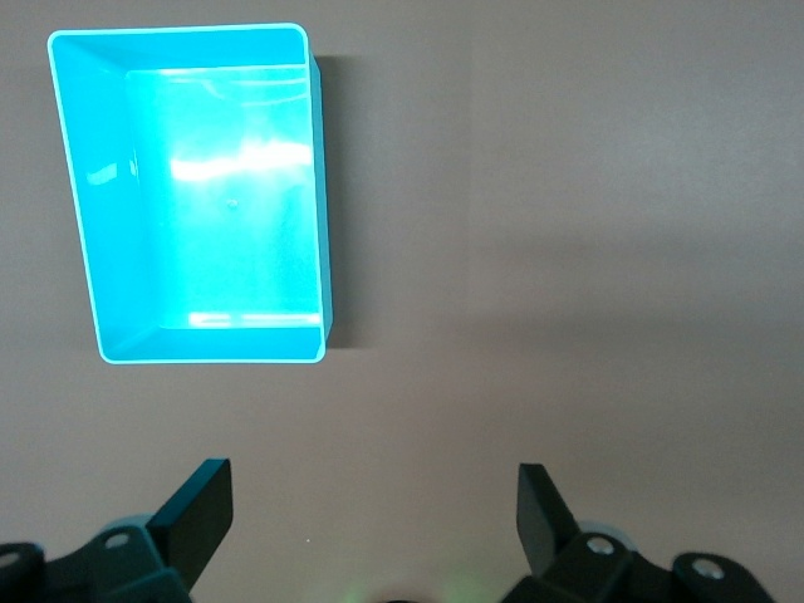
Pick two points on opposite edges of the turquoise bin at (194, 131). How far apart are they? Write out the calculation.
Physical size ≈ 32.2 cm
Edges: (182, 27), (199, 361)
Size in pixels = sqrt((199 - 182)^2 + (361 - 27)^2) = 334 px
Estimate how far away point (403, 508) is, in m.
0.655
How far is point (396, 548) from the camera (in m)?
0.670
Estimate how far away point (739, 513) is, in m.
0.643
